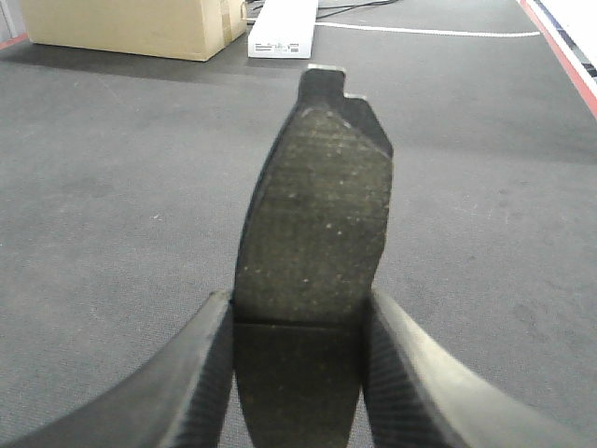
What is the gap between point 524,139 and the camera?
0.724 metres

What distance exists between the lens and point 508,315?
1.436ft

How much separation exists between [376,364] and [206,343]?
0.038m

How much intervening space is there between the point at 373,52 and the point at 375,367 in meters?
1.037

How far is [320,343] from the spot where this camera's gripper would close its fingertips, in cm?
0.7

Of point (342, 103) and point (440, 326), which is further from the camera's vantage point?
point (440, 326)

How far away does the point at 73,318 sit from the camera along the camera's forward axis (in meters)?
0.436

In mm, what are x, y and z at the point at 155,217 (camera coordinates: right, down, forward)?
(-173, 10, 559)

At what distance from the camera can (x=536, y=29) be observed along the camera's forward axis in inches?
45.88

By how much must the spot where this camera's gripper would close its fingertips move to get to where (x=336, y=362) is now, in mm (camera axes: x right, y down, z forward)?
(10, 10, 2)

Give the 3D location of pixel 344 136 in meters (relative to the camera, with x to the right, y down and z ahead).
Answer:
(0.011, -0.018, 0.112)

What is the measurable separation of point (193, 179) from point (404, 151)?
0.312m

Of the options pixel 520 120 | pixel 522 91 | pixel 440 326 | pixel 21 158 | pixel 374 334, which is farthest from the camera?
pixel 522 91

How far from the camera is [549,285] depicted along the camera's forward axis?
1.542 ft

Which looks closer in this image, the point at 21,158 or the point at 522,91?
the point at 21,158

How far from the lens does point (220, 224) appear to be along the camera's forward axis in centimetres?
54.9

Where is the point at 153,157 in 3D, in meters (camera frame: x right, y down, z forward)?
(-0.212, -0.076, 0.678)

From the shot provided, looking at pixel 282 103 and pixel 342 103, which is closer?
pixel 342 103

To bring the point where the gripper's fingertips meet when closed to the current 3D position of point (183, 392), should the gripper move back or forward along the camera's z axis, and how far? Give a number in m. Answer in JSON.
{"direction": "back", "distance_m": 0.048}

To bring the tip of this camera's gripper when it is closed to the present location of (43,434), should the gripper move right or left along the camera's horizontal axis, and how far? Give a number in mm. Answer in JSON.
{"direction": "left", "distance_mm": 33}

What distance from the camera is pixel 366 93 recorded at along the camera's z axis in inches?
34.24

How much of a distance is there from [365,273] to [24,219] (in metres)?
0.561

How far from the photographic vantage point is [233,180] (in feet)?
2.059

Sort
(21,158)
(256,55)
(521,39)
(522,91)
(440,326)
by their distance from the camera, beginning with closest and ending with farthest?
(440,326), (21,158), (522,91), (256,55), (521,39)

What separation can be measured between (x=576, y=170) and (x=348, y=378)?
65.2 cm

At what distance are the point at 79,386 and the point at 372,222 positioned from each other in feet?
1.172

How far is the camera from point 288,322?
118 millimetres
